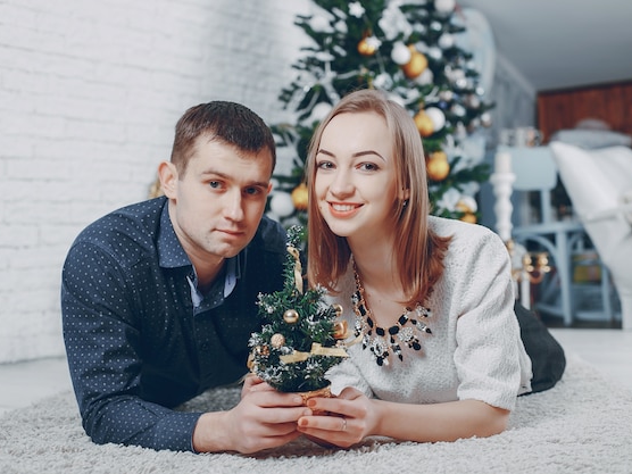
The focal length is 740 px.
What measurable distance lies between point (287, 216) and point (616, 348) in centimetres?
151

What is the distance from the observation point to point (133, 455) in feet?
4.29

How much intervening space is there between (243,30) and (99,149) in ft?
3.56

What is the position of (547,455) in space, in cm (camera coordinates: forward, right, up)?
(131, 41, -38)

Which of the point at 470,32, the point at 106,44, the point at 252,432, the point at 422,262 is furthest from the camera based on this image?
the point at 470,32

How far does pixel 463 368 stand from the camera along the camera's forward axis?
1420 millimetres

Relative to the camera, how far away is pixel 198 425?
1328 millimetres

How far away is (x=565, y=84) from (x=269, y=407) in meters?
6.80

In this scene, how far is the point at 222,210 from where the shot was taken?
1.44 metres

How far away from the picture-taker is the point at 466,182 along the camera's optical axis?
3278mm

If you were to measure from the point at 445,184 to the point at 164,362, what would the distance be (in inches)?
72.9

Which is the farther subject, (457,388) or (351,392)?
(457,388)

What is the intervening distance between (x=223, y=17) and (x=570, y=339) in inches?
90.9

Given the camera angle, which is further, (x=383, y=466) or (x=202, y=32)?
(x=202, y=32)

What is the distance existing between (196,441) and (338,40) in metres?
2.32

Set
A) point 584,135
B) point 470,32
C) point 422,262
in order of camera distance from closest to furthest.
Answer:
point 422,262 < point 470,32 < point 584,135

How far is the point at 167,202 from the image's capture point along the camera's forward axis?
1.67 m

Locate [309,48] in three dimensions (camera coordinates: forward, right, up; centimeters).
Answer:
(328, -3, 83)

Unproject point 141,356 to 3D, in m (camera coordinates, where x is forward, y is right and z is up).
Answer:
(1.63, -0.38, -0.26)

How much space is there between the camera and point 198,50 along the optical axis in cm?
359

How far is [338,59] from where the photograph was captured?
3.27 m

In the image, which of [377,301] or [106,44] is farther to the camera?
[106,44]

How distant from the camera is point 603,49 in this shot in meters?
6.07
